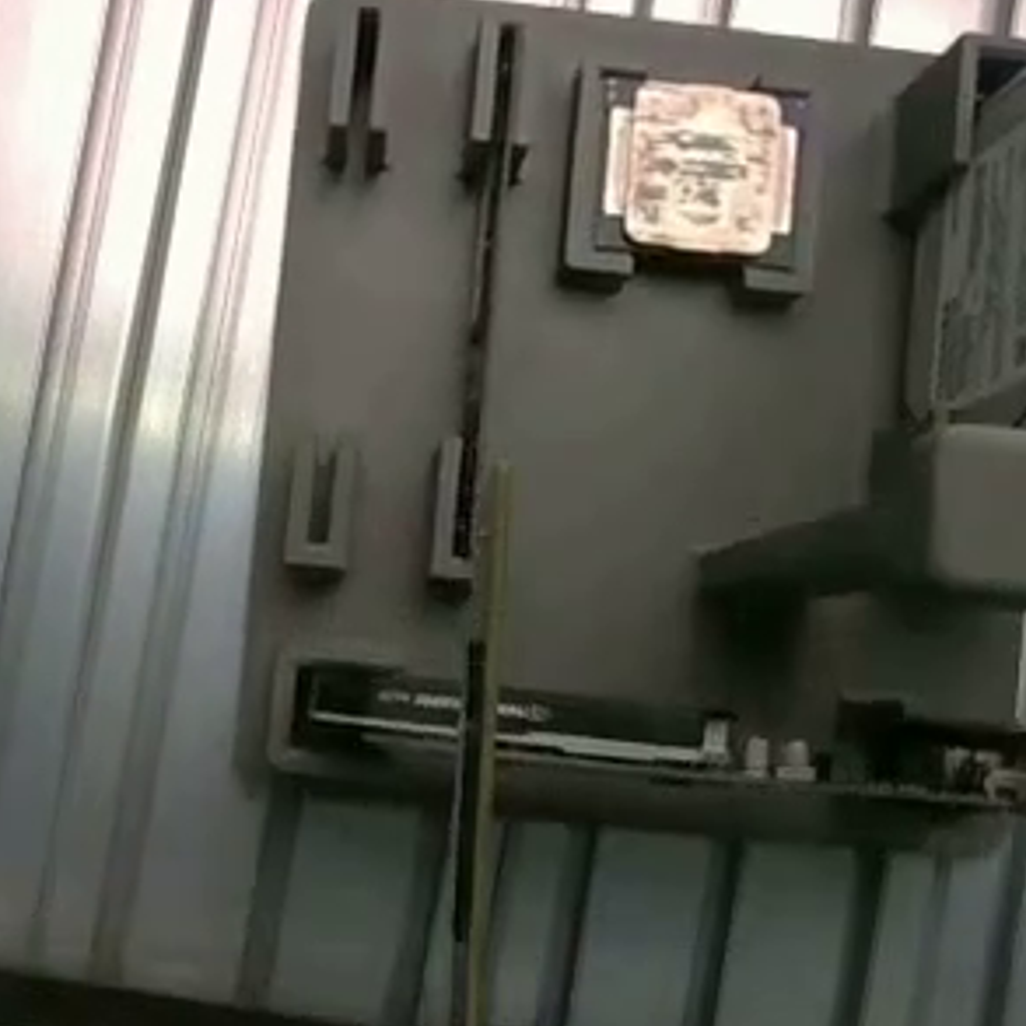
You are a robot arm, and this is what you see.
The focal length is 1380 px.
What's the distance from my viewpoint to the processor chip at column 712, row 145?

Looks like 35.3 cm.

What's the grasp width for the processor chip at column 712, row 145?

It measures about 4.4 cm.

